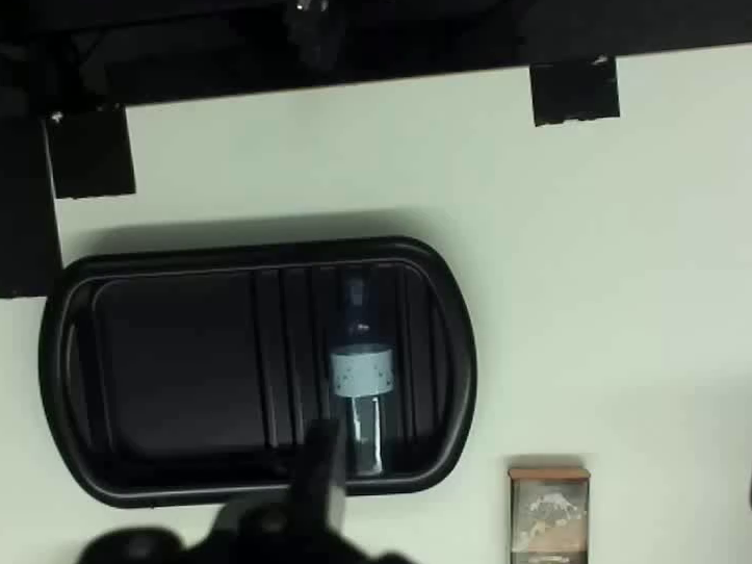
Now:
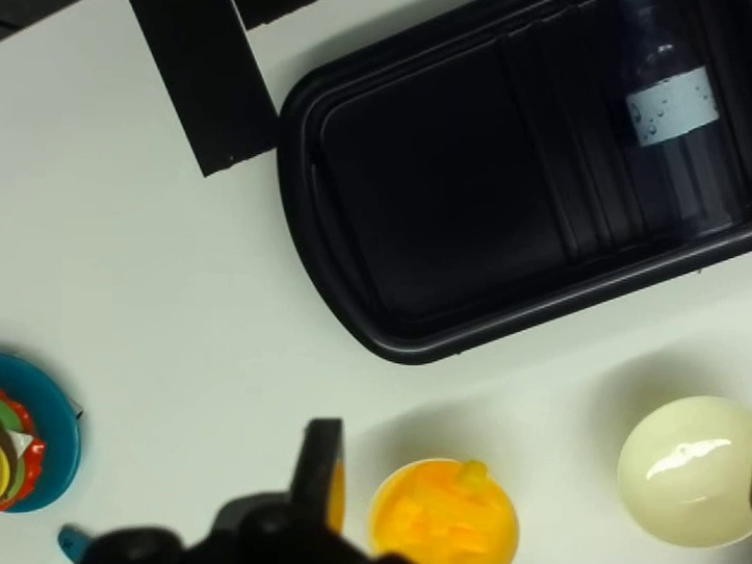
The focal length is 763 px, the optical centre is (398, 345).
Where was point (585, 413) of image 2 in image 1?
out of view
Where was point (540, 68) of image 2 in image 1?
[279, 305]
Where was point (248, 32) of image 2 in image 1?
[56, 200]
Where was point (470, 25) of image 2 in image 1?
[230, 260]
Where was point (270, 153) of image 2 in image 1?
[43, 301]
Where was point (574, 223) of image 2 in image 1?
[278, 428]
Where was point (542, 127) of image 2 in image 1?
[270, 349]
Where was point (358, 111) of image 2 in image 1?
[129, 291]
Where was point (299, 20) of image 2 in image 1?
[100, 205]
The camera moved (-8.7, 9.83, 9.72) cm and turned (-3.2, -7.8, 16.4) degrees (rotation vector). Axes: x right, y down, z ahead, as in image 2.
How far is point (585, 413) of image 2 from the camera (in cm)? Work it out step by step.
In image 1: out of view, so can't triangulate
Estimated depth ≈ 41.7 cm
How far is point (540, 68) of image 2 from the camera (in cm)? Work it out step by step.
In image 1: (279, 305)
Lens distortion: small
With the camera's turn undone = (279, 305) rotated by (3.2, 7.8, -16.4) degrees = (370, 284)
Shift in y = 284 − 68 = 216 px
Pixels from centre = 284 − 345 = -61 px
Depth = (focal length × move down − pixels from centre × move ahead) ÷ shift = (763 × 9.83 − (-61) × 9.72) ÷ 216 = (7500.29 − (-592.92)) ÷ 216 = 8093.21 ÷ 216 = 37.5 cm
